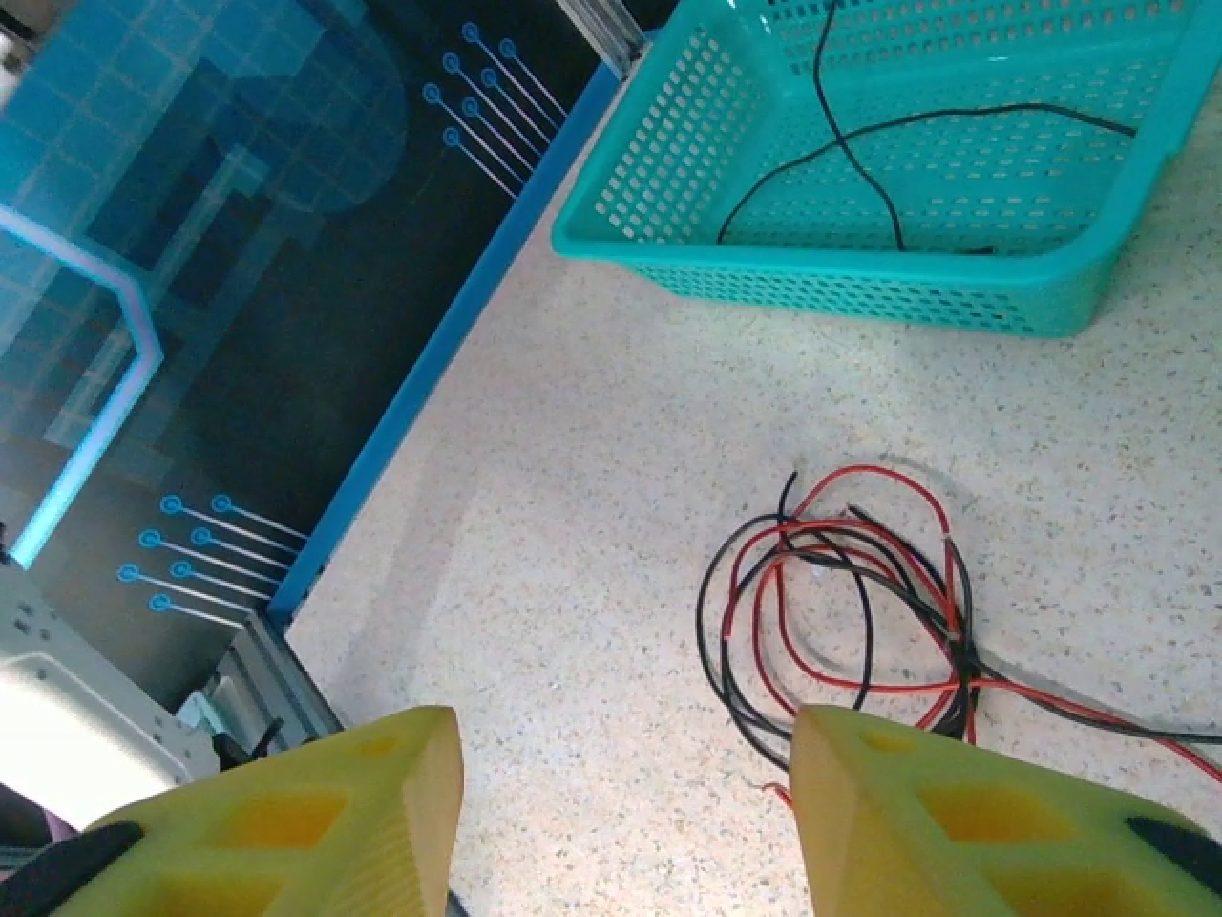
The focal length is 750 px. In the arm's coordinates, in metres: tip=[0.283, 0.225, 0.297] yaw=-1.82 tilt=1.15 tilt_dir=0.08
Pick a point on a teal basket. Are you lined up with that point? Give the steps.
Teal basket: at (1041, 191)
Spot straight below the gripper: (1055, 886)
Error right in the picture ≈ 0.095 m
Error up in the picture ≈ 0.334 m
Picture right, in the arm's axes = (cos(yaw), sin(yaw)) = (cos(-1.82), sin(-1.82)) = (-0.247, -0.969)
Picture up, in the arm's axes = (-sin(yaw), cos(yaw)) = (0.969, -0.247)
Move = error right × picture right + error up × picture up = 0.095 × (-0.247, -0.969) + 0.334 × (0.969, -0.247) = (0.300, -0.175) m
New position = tip + move = (0.283, 0.225) + (0.300, -0.175) = (0.583, 0.050) m
Length of the move = √(0.300² + (-0.175)²) = 0.347 m
Lined up (within 0.02 m)? 0.347 ≥ 0.02, so no
